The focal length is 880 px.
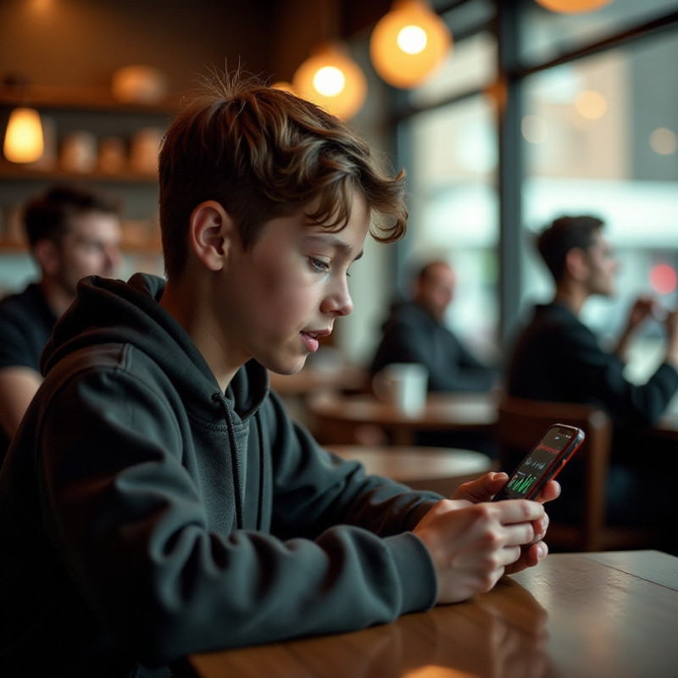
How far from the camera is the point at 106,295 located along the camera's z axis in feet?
3.53

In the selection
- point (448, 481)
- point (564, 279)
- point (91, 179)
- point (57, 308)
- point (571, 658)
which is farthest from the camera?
point (91, 179)

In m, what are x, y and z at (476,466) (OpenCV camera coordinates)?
(0.39, 0.36, 2.48)

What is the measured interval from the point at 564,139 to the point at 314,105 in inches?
166

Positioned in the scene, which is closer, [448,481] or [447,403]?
[448,481]

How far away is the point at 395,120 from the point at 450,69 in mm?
826

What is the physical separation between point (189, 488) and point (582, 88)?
14.6 ft

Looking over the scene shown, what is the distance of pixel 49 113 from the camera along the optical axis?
6.47m

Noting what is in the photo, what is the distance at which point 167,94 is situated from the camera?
6.75 meters

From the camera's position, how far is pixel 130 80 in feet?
21.1

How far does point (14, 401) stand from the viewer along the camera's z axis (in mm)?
2139

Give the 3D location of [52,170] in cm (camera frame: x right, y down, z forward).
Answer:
(-203, -119, 624)

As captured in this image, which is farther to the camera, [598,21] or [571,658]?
[598,21]

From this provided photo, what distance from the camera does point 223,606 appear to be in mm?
801

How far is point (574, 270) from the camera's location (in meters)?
3.24

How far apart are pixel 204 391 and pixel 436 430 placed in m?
2.86

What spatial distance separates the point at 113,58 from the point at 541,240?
14.7 feet

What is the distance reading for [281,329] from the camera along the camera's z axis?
1085mm

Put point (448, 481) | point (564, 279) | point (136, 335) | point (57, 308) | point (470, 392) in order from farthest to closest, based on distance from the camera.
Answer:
point (470, 392), point (564, 279), point (57, 308), point (448, 481), point (136, 335)

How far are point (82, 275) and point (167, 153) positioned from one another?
1641mm

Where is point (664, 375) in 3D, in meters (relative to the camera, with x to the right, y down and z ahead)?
(1.09, 0.12, 2.96)

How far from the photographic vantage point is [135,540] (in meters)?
0.81

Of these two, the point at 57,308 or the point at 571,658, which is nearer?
the point at 571,658
